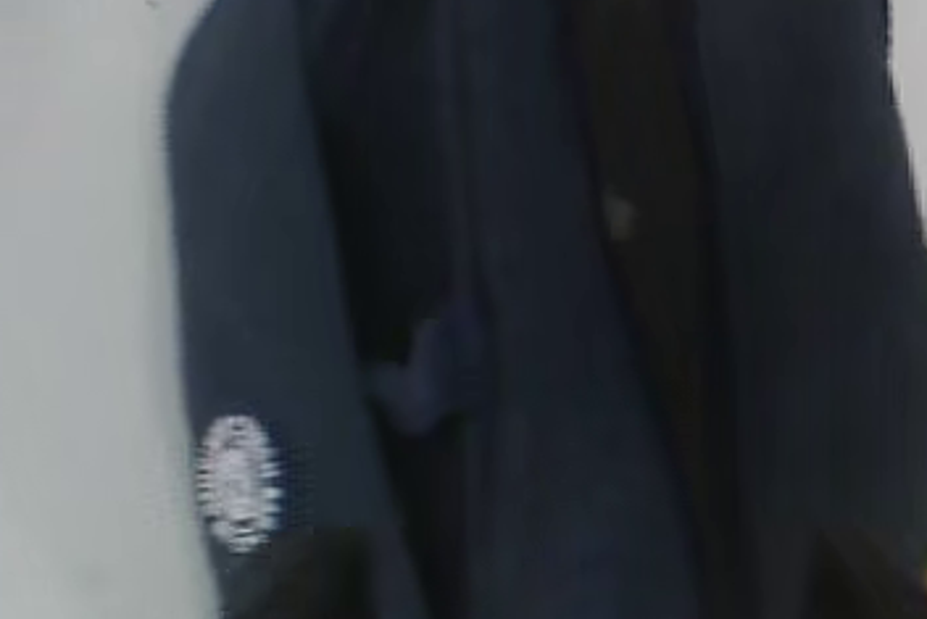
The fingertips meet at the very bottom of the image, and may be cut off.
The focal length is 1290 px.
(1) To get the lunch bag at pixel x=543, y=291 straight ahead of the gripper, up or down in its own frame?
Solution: Shift down.
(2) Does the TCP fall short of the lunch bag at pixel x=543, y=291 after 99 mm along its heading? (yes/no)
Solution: Yes
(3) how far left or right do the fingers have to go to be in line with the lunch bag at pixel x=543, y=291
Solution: That's 8 mm left.
